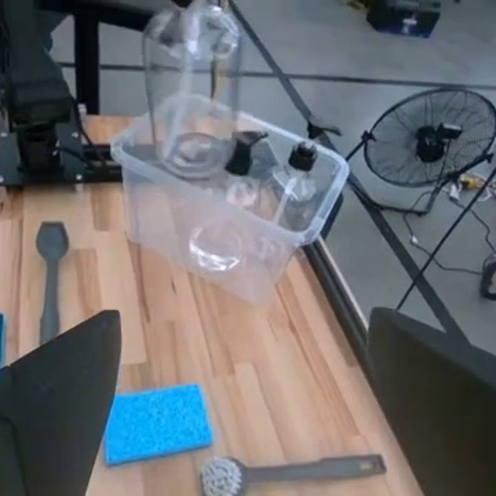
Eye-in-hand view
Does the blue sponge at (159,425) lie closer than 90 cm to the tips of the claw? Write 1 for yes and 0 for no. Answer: 1
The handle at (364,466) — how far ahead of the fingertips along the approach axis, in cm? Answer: 25.2 cm.
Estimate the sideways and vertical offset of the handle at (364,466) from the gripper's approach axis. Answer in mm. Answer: 152 mm to the right; 311 mm down.
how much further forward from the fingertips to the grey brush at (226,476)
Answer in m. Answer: 0.206 m.
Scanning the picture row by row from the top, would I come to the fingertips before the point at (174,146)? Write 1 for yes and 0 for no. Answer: 0.
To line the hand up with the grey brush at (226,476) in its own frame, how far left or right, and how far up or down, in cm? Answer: 0.8 cm to the right; 27.3 cm down.
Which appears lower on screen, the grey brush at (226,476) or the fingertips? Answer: The grey brush at (226,476).
